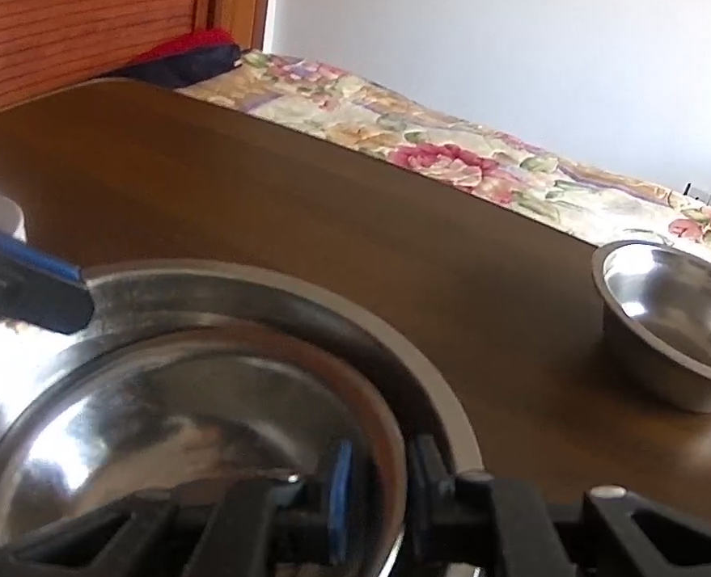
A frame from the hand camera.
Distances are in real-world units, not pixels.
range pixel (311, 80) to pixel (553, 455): 136.4 cm.
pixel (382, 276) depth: 34.9 cm.
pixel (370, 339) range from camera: 17.5 cm.
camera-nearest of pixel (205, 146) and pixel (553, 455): Pixel (553, 455).
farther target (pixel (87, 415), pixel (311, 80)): Pixel (311, 80).
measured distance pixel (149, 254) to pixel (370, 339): 20.4 cm.
